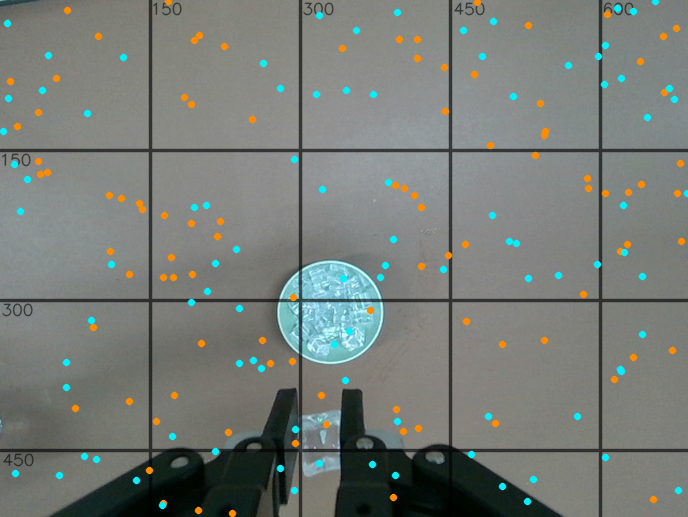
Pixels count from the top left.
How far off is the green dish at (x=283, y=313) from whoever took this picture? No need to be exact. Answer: 53 cm
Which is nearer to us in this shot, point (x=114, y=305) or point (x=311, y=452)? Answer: Point (x=311, y=452)
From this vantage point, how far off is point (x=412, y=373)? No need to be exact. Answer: 60 cm
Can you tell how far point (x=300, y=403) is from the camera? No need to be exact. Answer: 60 cm
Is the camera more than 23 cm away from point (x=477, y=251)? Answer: Yes
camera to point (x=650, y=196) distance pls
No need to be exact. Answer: 57 cm
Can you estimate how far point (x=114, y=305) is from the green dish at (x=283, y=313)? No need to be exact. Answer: 24 cm
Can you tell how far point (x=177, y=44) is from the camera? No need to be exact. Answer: 53 cm
